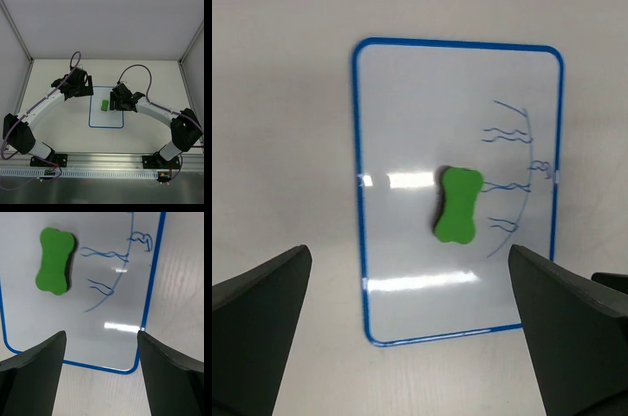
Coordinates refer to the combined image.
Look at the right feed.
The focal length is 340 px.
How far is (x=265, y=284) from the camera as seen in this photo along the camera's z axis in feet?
0.338

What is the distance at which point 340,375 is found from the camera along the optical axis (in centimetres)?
34.6

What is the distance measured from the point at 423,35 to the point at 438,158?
0.114 m

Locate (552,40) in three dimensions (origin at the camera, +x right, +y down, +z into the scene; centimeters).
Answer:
(13.3, -16.9, 34.6)

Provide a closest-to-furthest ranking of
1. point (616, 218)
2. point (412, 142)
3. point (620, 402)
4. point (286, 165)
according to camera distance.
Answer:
point (620, 402) → point (286, 165) → point (412, 142) → point (616, 218)

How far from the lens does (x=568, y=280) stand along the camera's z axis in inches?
3.99

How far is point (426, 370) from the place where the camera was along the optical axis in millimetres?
367

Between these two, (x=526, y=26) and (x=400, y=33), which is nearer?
(x=400, y=33)

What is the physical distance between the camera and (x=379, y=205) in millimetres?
329

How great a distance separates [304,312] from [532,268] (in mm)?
270

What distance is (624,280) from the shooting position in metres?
0.291

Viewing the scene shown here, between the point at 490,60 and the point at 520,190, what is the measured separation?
13.3 centimetres

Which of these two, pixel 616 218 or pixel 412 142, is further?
pixel 616 218

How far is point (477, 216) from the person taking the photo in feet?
1.153

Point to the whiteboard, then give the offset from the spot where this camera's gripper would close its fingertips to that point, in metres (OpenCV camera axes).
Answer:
[402,114], offset (-0.011, -0.108, 0.172)

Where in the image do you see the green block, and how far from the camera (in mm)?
[458, 205], 331 mm

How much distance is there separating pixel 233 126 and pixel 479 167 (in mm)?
230

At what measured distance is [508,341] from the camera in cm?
38.4

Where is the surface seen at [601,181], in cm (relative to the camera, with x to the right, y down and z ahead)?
(20.2, -2.9, 38.0)
